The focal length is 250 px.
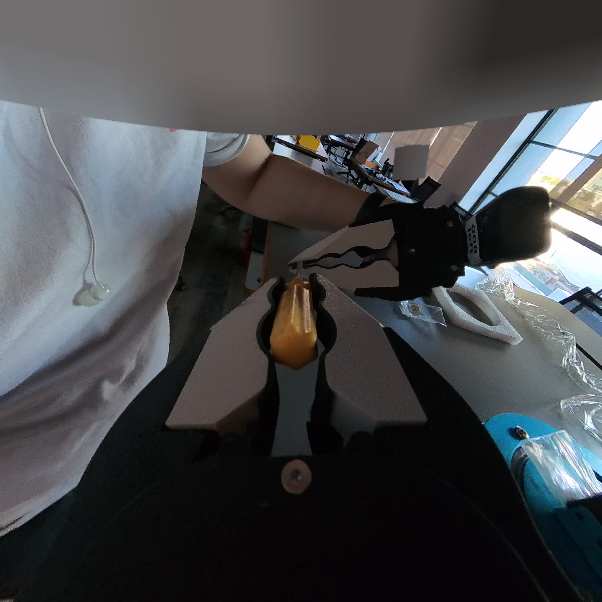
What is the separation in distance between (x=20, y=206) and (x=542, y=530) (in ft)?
0.996

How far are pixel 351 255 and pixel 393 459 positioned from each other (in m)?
0.366

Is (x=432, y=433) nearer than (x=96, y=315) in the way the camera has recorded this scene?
Yes

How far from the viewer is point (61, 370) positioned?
0.203 metres

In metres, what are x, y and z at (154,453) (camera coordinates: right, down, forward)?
(-0.034, 0.035, 0.058)

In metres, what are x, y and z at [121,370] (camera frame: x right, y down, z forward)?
(-0.178, 0.069, 0.251)

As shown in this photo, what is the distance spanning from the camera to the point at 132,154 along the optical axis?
7.86 inches

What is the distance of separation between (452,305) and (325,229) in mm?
219

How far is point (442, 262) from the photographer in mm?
231

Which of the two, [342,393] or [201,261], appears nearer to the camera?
[342,393]

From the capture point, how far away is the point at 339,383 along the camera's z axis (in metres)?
0.074

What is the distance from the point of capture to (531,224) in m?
0.154

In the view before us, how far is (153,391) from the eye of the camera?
7.2cm

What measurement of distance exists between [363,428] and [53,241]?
22.1cm

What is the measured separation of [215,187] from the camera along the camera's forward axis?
0.367m

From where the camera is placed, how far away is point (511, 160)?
4.083 m

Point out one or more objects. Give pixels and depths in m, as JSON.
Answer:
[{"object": "small plastic bag", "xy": [420, 309], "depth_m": 0.345}, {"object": "grey table", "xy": [456, 358], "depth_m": 0.297}, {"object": "screwdriver", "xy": [293, 325], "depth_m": 0.086}]

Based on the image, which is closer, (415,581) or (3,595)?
(415,581)
